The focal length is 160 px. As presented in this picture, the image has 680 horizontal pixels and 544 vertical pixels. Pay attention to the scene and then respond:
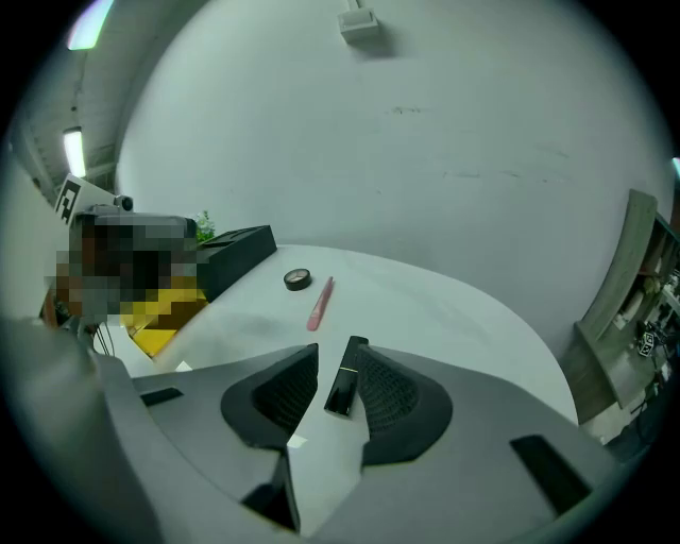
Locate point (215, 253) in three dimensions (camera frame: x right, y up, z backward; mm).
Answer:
(-251, 31, -281)

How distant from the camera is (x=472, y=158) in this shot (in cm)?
26.0

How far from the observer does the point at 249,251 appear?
0.37 metres

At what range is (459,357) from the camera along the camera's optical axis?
0.13m

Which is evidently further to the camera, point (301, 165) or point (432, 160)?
point (301, 165)

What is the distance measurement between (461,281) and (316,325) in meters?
0.45

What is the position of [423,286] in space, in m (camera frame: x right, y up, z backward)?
(0.134, -0.028, -0.234)

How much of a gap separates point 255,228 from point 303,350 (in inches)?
17.37

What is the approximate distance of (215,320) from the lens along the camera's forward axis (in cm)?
22.8

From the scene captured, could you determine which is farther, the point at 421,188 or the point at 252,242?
the point at 252,242

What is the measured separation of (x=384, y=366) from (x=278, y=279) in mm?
282

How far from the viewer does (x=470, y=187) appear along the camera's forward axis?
293 millimetres

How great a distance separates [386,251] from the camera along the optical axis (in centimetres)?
43.6

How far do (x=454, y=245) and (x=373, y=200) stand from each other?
0.25m

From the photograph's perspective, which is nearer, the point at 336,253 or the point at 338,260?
the point at 338,260

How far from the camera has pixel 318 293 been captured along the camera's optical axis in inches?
10.29

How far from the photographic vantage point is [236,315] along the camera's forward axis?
236mm
